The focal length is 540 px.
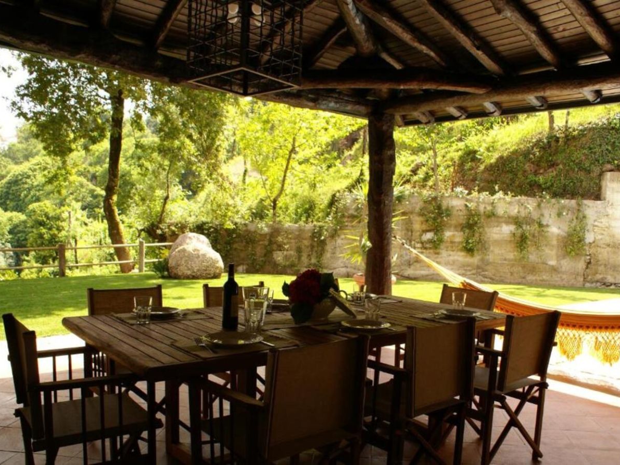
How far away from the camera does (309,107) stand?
423 centimetres

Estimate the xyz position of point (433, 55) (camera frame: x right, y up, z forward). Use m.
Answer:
(0.85, 1.22, 3.70)

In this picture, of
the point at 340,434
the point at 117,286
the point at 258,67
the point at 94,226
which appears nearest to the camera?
the point at 340,434

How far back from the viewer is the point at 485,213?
9.04 metres

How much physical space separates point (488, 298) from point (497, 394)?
0.95 meters

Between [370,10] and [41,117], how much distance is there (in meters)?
6.79

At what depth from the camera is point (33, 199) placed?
1913 centimetres

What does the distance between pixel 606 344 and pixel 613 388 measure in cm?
31

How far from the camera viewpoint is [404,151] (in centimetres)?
1286

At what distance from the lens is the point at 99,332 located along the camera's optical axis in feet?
6.97

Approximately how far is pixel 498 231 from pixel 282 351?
26.7 ft

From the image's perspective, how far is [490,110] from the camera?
4362 millimetres

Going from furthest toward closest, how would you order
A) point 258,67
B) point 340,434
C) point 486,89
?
point 486,89 > point 258,67 > point 340,434

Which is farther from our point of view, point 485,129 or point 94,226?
point 94,226

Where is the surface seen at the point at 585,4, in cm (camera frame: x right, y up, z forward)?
(149, 124, 289)

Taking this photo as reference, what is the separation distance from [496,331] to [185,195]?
13.7m

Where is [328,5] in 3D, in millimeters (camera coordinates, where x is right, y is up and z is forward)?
(120, 1444, 3417)

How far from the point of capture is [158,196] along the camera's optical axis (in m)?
13.5

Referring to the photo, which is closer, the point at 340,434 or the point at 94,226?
the point at 340,434

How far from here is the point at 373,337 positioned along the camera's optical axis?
221cm

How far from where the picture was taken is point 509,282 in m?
9.05

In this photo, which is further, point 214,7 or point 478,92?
point 478,92

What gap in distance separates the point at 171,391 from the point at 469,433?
61.4 inches
